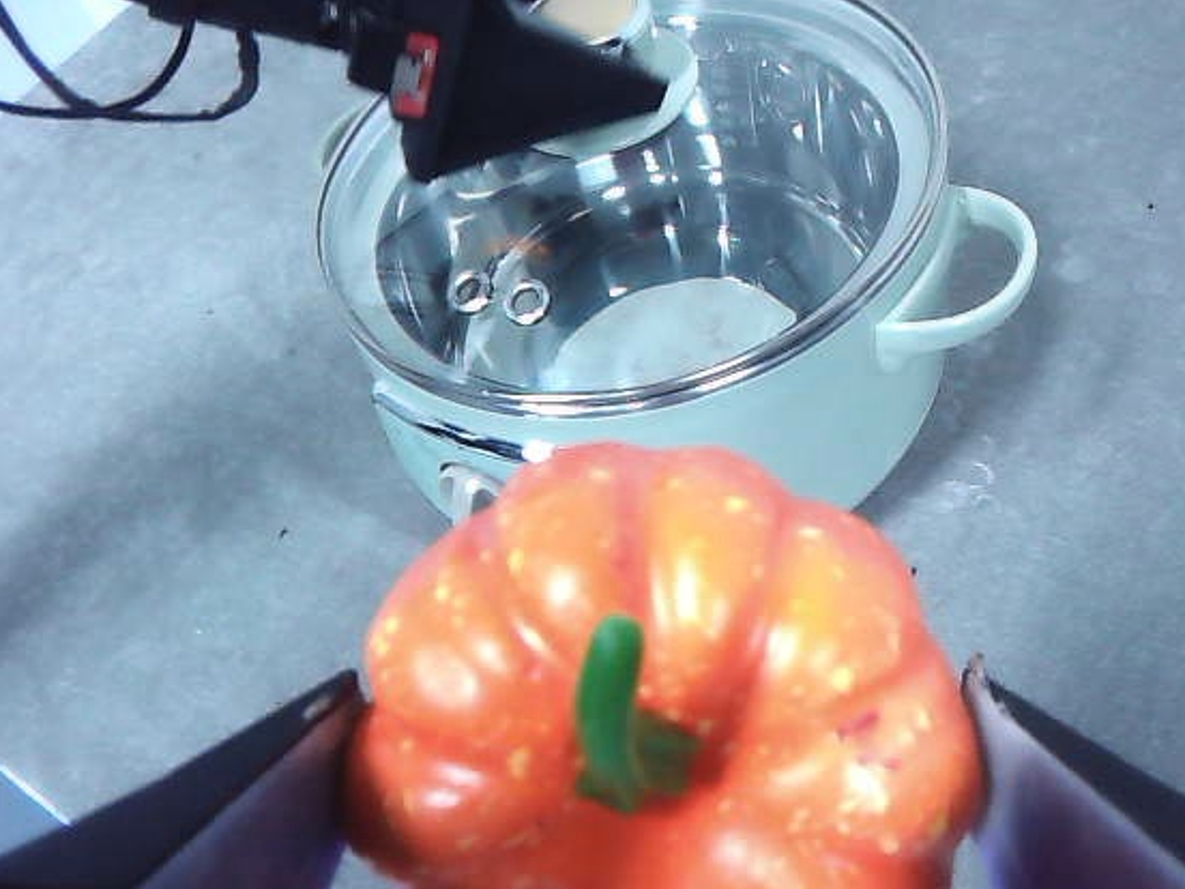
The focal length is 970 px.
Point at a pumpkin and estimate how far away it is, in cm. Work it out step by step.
Position in the image: (666, 729)
Opposite edges: (357, 736), (973, 736)
Apparent span = 973 - 357 = 616 px
Real span ≈ 6.6 cm
Depth = focal length × real span / apparent span = 970 × 6.6 / 616 = 10.4 cm
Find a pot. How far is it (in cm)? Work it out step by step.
Position in the image: (816, 406)
Opposite edges: (321, 265), (1035, 242)
Apparent span = √((1035 - 321)² + (265 - 242)²) = 714 px
Real span ≈ 26.9 cm
Depth = focal length × real span / apparent span = 970 × 26.9 / 714 = 36.5 cm
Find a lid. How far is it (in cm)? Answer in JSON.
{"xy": [668, 101], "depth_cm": 35.0}
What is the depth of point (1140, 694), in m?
0.365
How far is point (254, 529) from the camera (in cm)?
48.2
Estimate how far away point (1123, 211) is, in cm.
49.7
